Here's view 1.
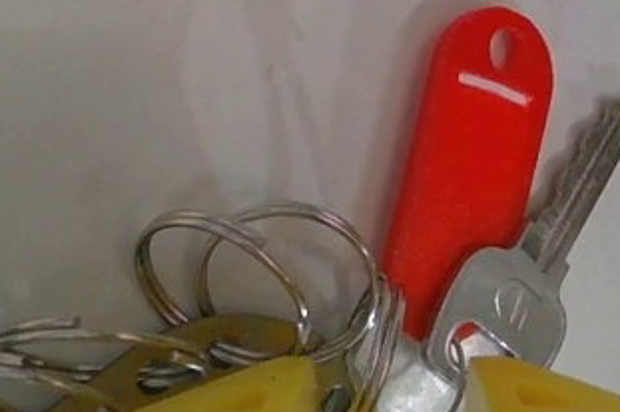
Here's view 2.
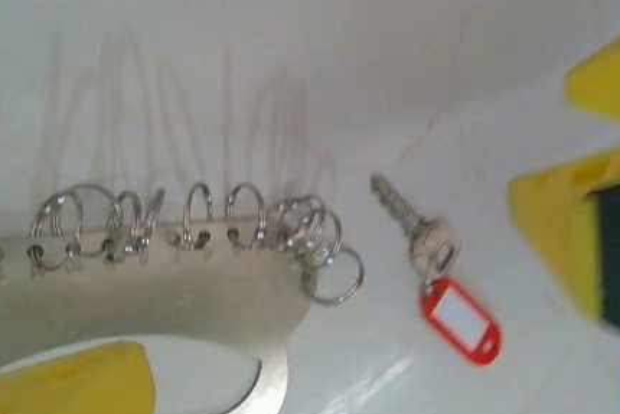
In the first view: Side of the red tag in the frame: right.
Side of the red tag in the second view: right.
